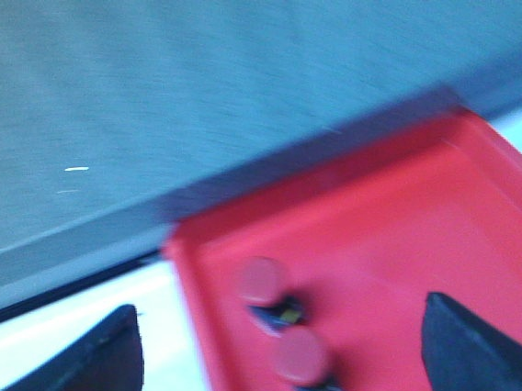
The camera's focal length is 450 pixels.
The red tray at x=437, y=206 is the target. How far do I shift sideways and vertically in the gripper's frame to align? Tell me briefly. Shift 5.6 in to the right and 2.9 in down.
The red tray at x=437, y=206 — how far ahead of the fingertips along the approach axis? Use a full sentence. The approach-axis offset between the TCP and the red tray is 11.7 in.
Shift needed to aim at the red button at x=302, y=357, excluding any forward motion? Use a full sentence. Before approaching the red button at x=302, y=357, the arm must first move 0.5 in to the right and 4.5 in down.
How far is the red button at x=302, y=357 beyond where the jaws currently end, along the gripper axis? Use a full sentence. Projected onto the approach axis, the distance from the fingertips to the red button at x=302, y=357 comes to 5.3 in.
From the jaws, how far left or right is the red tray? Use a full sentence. With respect to the gripper tips, the lateral displacement of the red tray is 5.6 in to the right.
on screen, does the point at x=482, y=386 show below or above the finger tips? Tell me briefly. In the photo, the point at x=482, y=386 is below the finger tips.
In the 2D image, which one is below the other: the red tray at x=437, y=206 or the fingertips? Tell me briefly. The fingertips appear below the red tray at x=437, y=206 in the 2D image.
